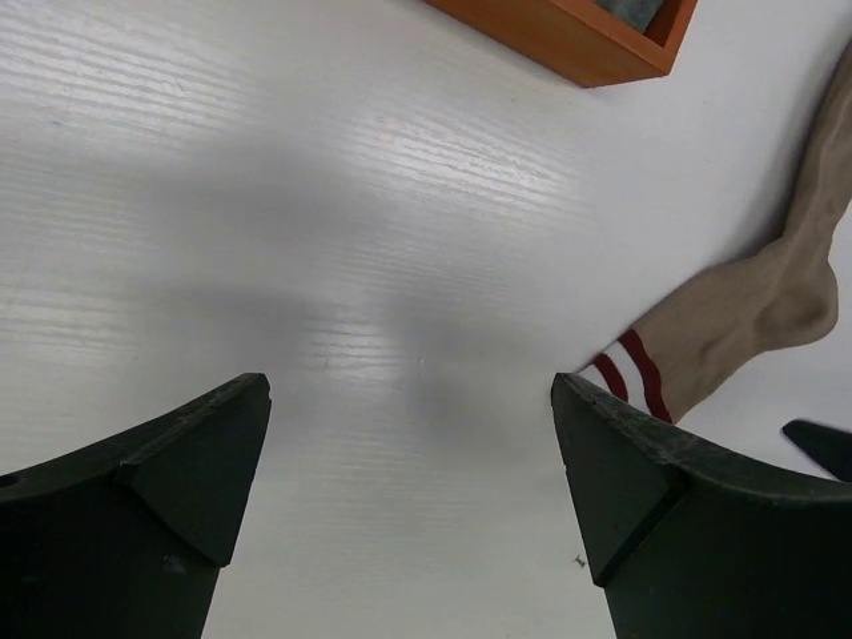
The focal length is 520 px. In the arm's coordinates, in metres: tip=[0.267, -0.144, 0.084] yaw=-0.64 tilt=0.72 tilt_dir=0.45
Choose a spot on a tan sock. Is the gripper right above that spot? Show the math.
Tan sock: pixel (770, 300)
Where the gripper would land: (347, 322)
Error right in the picture ≈ 0.257 m
Error up in the picture ≈ -0.012 m (measured parallel to the ground, though from here the point appears above the landing spot)
Picture right, in the arm's axes = (cos(yaw), sin(yaw)) = (cos(-0.64), sin(-0.64)) = (0.802, -0.597)
Picture up, in the arm's axes = (-sin(yaw), cos(yaw)) = (0.597, 0.802)
Move = error right × picture right + error up × picture up = 0.257 × (0.802, -0.597) + (-0.012) × (0.597, 0.802) = (0.199, -0.163) m
Target = tip + move = (0.267, -0.144) + (0.199, -0.163) = (0.466, -0.307) m
Distance to move = √(0.199² + (-0.163)²) = 0.257 m
Lined up (within 0.02 m)? 0.257 ≥ 0.02, so no
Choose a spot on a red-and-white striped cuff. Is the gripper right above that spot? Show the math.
Red-and-white striped cuff: pixel (622, 369)
Where the gripper would land: (347, 322)
Error right in the picture ≈ 0.149 m
Error up in the picture ≈ -0.041 m
Picture right, in the arm's axes = (cos(yaw), sin(yaw)) = (cos(-0.64), sin(-0.64)) = (0.802, -0.597)
Picture up, in the arm's axes = (-sin(yaw), cos(yaw)) = (0.597, 0.802)
Move = error right × picture right + error up × picture up = 0.149 × (0.802, -0.597) + (-0.041) × (0.597, 0.802) = (0.095, -0.122) m
Target = tip + move = (0.267, -0.144) + (0.095, -0.122) = (0.362, -0.266) m
Distance to move = √(0.095² + (-0.122)²) = 0.155 m
Lined up (within 0.02 m)? 0.155 ≥ 0.02, so no
